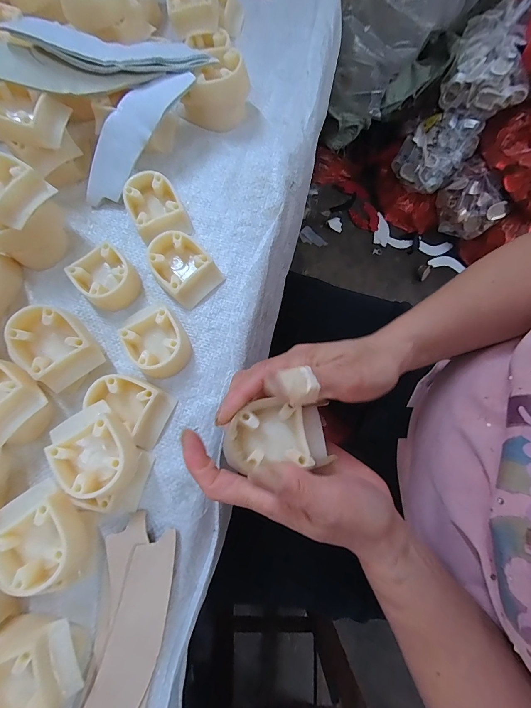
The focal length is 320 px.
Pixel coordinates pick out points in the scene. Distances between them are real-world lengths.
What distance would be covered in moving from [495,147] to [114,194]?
41.71 inches

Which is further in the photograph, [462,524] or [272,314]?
[272,314]

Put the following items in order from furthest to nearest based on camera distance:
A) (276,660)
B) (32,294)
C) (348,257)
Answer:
(348,257) > (276,660) > (32,294)

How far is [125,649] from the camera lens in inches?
8.78

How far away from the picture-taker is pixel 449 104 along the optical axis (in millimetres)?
865

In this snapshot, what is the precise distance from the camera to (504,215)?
0.919m

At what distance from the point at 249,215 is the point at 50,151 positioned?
0.179 metres

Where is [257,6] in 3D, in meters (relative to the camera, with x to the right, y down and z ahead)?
(-0.009, -0.381, 0.347)

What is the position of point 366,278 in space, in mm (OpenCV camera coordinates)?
(345, -260, 1085)

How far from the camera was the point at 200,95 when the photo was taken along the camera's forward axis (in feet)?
0.952

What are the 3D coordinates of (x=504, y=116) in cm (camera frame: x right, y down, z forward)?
(65.2, -64.8, 86.6)

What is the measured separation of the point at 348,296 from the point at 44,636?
437mm

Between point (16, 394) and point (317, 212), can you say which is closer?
point (16, 394)

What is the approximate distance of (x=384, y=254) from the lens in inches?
43.07

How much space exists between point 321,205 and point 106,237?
0.986 metres

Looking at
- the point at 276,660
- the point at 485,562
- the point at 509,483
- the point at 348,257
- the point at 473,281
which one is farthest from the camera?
the point at 348,257

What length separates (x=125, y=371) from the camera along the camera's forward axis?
268 mm

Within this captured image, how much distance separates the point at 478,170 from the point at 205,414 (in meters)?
1.106

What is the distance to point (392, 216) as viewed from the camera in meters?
1.091

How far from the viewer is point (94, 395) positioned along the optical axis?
0.242 metres

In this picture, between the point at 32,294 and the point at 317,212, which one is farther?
the point at 317,212

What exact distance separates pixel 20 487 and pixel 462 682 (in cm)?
32.9

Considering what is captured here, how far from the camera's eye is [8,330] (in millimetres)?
228
